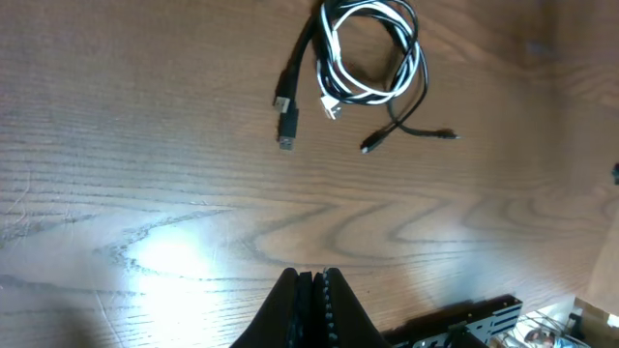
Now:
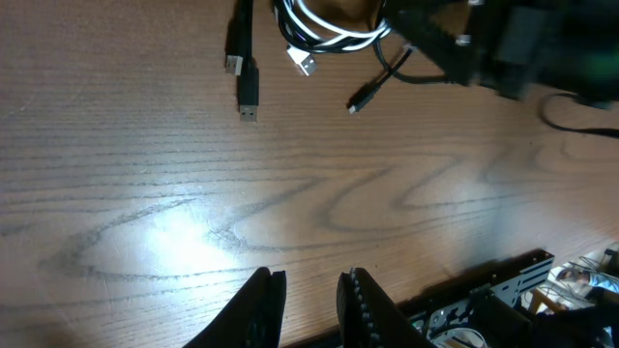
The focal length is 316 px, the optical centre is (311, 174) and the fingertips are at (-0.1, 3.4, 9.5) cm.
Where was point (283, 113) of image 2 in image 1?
[311, 147]
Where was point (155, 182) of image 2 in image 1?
[201, 192]
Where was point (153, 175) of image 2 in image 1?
[200, 185]
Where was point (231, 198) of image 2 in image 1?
[259, 213]
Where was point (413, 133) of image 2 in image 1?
[410, 176]
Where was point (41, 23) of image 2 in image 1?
[148, 58]
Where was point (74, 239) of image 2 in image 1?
[127, 233]
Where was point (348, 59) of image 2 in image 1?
[366, 110]
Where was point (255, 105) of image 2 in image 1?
[293, 138]
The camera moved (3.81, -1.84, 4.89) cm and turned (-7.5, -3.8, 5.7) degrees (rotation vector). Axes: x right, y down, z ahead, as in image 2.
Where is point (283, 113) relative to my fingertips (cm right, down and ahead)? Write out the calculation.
In image 1: (311, 147)
Lens distortion: small
Corrected for the turn = (311, 147) rotated by (7.5, 3.8, -5.7) degrees = (327, 104)
Parallax in x = 327 - 283 = 44 px
Pixels from centre = 327 - 311 = 16 px
Depth = (focal length * move right - pixels from centre * move ahead) / parallax = (316 * 3.81 - 16 * 4.89) / 44 = (1203.96 - 78.24) / 44 = 1125.72 / 44 = 25.6 cm
Right of the camera = (x - centre x) * depth / focal length = (283 - 311) * 25.6 / 316 = -2.3 cm
Down from the camera = (y - centre y) * depth / focal length = (113 - 174) * 25.6 / 316 = -4.9 cm
From the fingertips = (right, down, depth) - fingertips = (-2.3, -4.9, 25.6) - (-0.1, 3.4, 9.5) = (-2.2, -8.3, 16.1) cm
Would the fingertips close on that exact spot? no
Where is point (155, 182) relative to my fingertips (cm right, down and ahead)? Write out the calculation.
In image 1: (201, 192)
Lens distortion: small
Corrected for the turn = (201, 192) rotated by (7.5, 3.8, -5.7) degrees = (224, 160)
Parallax in x = 224 - 155 = 69 px
Pixels from centre = 224 - 311 = -87 px
Depth = (focal length * move right - pixels from centre * move ahead) / parallax = (316 * 3.81 - (-87) * 4.89) / 69 = (1203.96 - (-425.43)) / 69 = 1629.39 / 69 = 23.6 cm
Right of the camera = (x - centre x) * depth / focal length = (155 - 311) * 23.6 / 316 = -11.7 cm
Down from the camera = (y - centre y) * depth / focal length = (182 - 174) * 23.6 / 316 = 0.6 cm
From the fingertips = (right, down, depth) - fingertips = (-11.7, 0.6, 23.6) - (-0.1, 3.4, 9.5) = (-11.6, -2.8, 14.1) cm
Would the fingertips close on that exact spot? no
